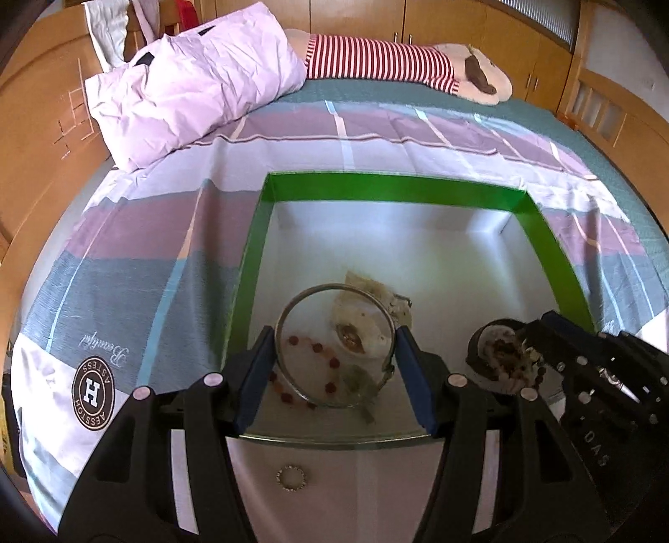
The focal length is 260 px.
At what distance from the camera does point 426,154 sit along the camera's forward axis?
38.3 centimetres

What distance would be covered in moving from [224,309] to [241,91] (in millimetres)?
469

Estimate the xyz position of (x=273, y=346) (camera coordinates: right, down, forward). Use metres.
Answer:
(-0.029, 0.038, 0.115)

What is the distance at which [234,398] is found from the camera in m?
0.071

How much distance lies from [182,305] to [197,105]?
1.328 feet

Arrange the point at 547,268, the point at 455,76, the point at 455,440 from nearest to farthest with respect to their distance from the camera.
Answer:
the point at 455,440 < the point at 547,268 < the point at 455,76

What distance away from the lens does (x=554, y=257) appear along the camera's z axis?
18.2cm

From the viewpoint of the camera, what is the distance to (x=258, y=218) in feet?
0.624

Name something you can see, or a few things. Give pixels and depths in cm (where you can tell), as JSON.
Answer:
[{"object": "dark bracelet", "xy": [498, 359]}, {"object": "small ring", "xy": [293, 477]}, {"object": "box", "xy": [393, 188], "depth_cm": 22.9}, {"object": "bedsheet", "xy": [126, 272], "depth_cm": 23.6}]

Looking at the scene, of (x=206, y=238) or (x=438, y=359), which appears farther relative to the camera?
(x=206, y=238)

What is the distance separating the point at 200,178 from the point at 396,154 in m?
0.308

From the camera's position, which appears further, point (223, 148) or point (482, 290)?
point (223, 148)

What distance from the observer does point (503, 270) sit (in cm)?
24.5

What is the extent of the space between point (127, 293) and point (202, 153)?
28.4 cm

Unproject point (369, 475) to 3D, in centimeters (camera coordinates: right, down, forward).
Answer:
(2.5, 15.1, 13.8)

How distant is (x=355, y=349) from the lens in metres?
0.185

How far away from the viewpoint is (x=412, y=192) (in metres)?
0.232

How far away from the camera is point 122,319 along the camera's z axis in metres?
0.201
